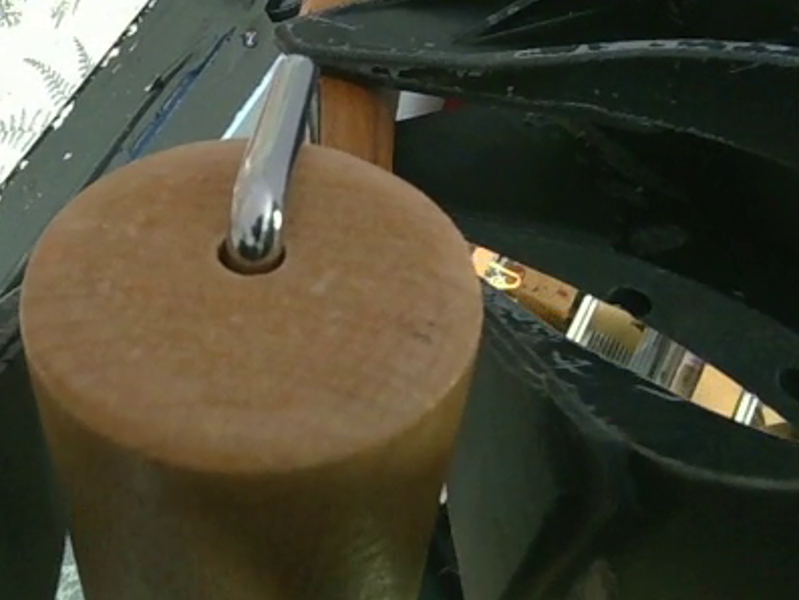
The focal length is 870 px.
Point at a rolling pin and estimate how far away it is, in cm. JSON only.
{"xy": [252, 347], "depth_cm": 7.9}
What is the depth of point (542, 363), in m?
0.10
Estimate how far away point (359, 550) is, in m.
0.08
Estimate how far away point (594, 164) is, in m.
0.19
